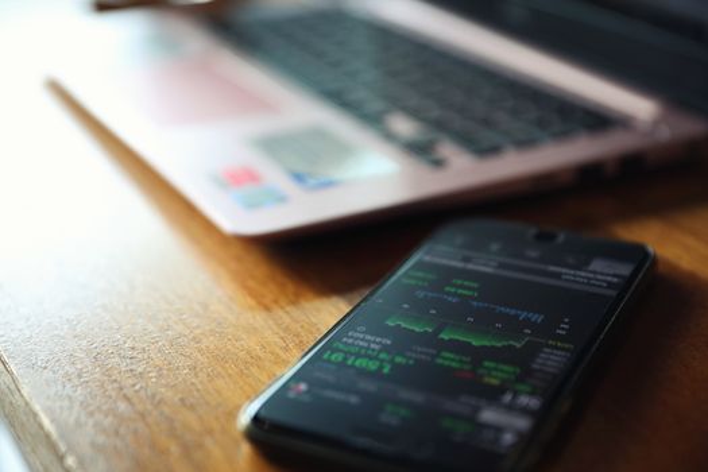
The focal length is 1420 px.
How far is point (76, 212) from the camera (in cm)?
67.1
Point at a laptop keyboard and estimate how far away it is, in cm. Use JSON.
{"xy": [409, 85], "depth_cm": 78.0}
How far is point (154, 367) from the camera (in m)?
0.563
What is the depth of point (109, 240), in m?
0.648
